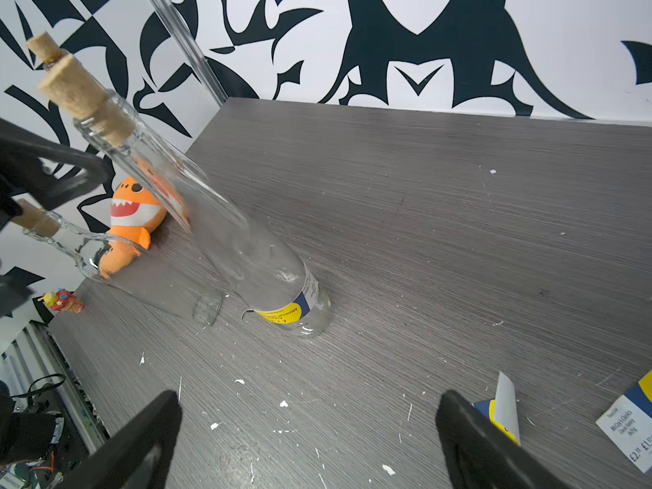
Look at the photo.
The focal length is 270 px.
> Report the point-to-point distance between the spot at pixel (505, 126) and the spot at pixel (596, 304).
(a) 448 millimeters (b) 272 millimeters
(b)
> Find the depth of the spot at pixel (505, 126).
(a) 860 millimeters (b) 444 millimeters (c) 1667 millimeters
(b)
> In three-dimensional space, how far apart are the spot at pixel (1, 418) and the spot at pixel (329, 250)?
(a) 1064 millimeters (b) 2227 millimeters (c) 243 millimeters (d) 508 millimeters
(d)
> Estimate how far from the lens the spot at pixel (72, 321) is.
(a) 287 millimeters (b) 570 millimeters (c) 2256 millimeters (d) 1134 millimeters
(b)
